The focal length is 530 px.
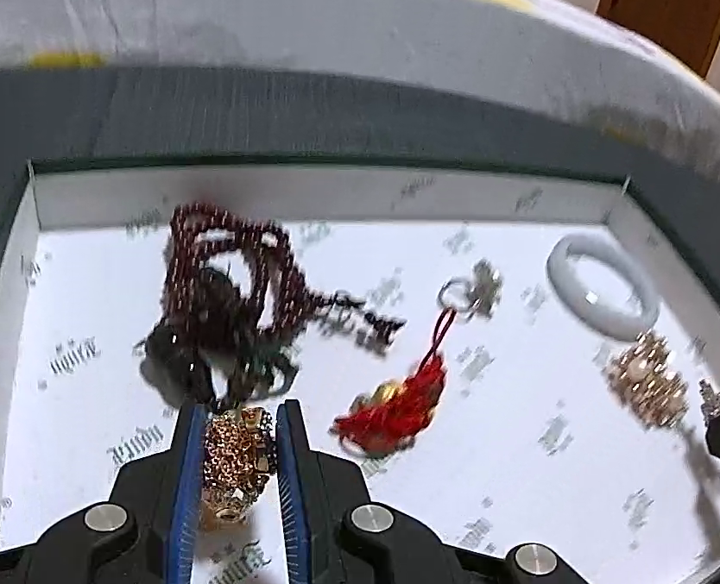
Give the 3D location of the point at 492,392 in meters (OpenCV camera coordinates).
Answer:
(0.052, 0.038, 0.199)

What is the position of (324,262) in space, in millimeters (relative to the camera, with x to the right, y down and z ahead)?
(-15, -12, 226)

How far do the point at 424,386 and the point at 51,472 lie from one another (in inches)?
4.75

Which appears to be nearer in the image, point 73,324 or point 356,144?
point 73,324

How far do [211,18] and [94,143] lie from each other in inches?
7.26

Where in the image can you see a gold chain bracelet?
[237, 463]

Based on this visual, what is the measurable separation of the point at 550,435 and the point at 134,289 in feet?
0.555

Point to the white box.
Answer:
[0,463]

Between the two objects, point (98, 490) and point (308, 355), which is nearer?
point (98, 490)

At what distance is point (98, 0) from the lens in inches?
14.48

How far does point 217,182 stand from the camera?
21.6cm

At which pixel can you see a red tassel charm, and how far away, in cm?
(393, 411), 16.8 cm

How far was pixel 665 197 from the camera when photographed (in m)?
0.427

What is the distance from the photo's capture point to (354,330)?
20.3 centimetres

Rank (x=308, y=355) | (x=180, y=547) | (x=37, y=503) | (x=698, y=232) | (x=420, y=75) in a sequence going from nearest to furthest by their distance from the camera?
(x=180, y=547), (x=37, y=503), (x=308, y=355), (x=698, y=232), (x=420, y=75)

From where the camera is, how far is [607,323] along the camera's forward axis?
23.9 cm

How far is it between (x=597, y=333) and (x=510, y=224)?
7.8 cm

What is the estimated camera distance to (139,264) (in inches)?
7.87

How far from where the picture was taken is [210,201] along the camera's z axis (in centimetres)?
21.9

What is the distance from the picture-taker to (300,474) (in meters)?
0.090
